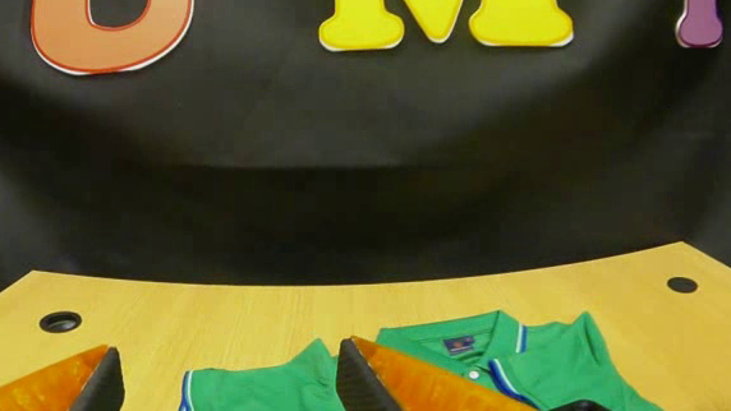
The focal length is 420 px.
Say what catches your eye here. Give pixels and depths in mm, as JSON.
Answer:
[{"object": "wooden table", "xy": [182, 326], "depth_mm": 425}, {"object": "blue-and-white trimmed collar", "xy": [482, 347], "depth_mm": 406}]

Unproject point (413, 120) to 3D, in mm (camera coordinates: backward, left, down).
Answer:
(-516, -65, -120)

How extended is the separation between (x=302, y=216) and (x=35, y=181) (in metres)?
0.421

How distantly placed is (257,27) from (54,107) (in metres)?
0.324

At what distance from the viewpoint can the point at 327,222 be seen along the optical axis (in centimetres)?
57.0

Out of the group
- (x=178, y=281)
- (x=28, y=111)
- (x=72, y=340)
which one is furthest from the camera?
(x=178, y=281)

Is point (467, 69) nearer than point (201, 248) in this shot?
Yes

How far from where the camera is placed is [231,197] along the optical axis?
54.2cm

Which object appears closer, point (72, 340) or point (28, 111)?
point (72, 340)

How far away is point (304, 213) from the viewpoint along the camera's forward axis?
22.13 inches

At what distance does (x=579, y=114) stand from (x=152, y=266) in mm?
685

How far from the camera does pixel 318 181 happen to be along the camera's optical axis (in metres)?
0.541

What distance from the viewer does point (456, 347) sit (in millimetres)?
413

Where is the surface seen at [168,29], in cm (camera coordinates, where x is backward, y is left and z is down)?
(-44.8, 25.1, -26.5)

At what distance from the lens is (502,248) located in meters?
0.603

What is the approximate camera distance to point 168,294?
0.484m

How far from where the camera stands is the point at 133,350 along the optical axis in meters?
0.368

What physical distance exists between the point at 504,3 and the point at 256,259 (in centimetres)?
53.3
